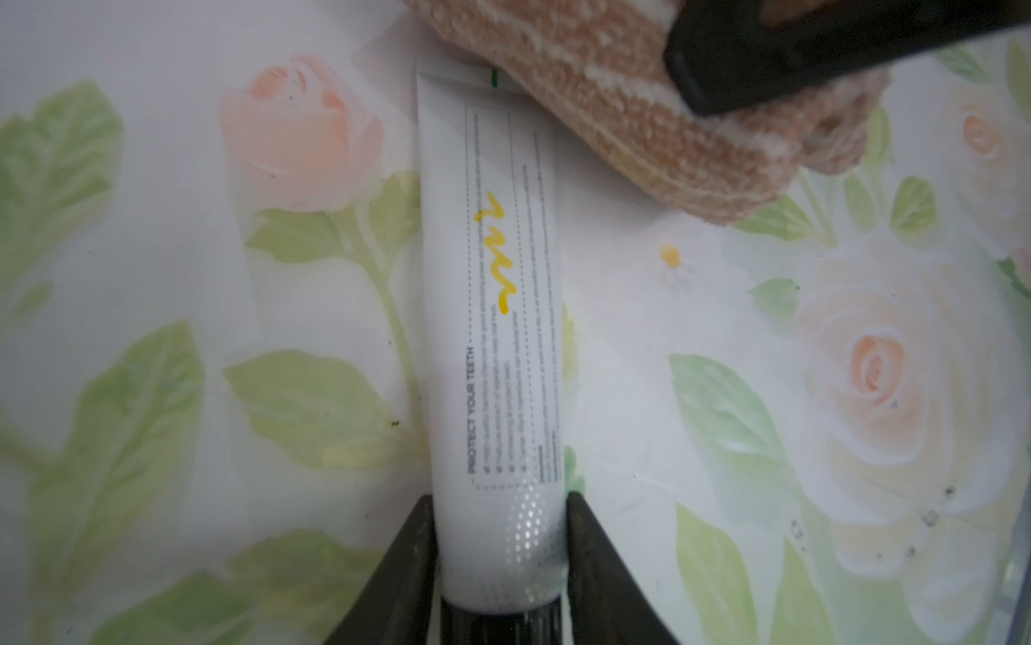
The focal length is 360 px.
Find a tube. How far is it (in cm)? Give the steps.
Pixel: (492, 305)
Opposite edges: (428, 353), (561, 348)
Size in pixels = sqrt((561 - 428)^2 + (353 - 348)^2) = 133 px
Actual size ≈ 3.7 cm
Distance from the camera = focal length * actual size / size in pixels = 360 * 3.7 / 133 = 10.0 cm
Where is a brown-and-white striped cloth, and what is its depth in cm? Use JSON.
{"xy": [581, 50], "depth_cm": 7.7}
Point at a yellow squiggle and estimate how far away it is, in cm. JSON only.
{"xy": [495, 240], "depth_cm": 10.5}
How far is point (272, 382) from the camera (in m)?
0.094
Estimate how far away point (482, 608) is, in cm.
7.9
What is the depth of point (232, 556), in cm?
8.6
